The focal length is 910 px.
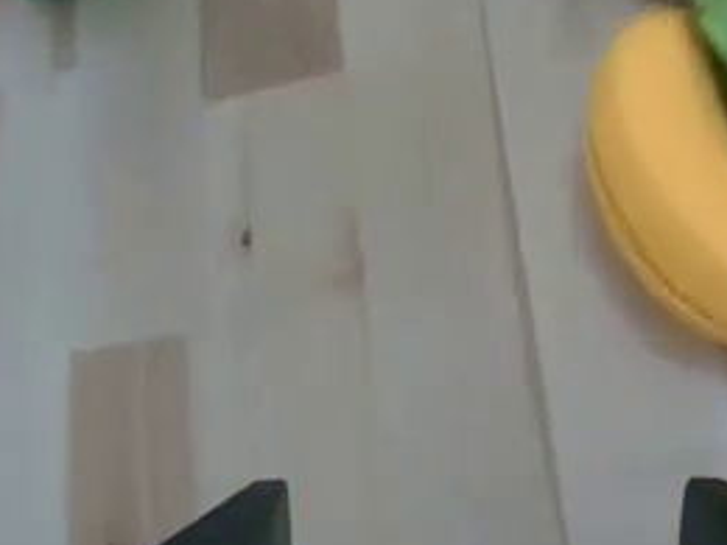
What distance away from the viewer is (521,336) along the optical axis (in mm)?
233

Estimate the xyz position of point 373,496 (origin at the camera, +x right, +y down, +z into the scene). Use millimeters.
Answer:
(3, 57, 227)

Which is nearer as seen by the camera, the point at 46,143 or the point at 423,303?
the point at 423,303

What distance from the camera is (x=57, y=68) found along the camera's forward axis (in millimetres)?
310

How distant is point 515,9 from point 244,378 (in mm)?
132

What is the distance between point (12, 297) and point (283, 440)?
10.1 centimetres

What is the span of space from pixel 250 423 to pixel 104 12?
6.05 inches

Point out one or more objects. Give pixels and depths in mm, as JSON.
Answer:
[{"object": "yellow banana", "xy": [708, 185], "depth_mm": 203}]

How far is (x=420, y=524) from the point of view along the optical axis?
0.727 ft

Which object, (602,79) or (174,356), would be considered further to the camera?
(174,356)

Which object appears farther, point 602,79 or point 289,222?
point 289,222

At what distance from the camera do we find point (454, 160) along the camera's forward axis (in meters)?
0.257

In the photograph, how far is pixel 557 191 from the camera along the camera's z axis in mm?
245

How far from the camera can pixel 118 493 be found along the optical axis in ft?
0.809

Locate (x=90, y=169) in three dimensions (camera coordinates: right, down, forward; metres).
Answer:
(-0.084, -0.031, 0.291)

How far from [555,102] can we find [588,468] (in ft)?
0.336

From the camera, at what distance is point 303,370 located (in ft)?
0.805

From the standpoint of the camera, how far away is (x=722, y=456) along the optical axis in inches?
8.19
